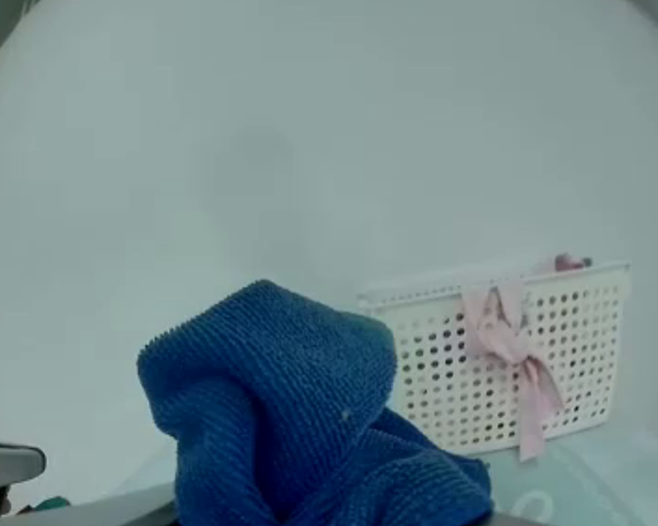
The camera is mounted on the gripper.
<question>I'm wondering how far the spot at 287,446 is from point 105,398. In centimetres, please. Digits only.</question>
<answer>76.6</answer>
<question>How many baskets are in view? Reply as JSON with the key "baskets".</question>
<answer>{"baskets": 1}</answer>
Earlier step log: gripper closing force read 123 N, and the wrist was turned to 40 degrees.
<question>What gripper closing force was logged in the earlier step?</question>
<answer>The logged gripper closing force was 123 N.</answer>
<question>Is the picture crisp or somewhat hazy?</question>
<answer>The picture is somewhat hazy, with a soft, low-contrast look.</answer>
<question>For this image, determine the depth of point 49,181. In centimetres, please. Digits only.</question>
<answer>61.5</answer>
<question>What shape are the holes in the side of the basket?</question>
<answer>The holes in the basket are round.</answer>
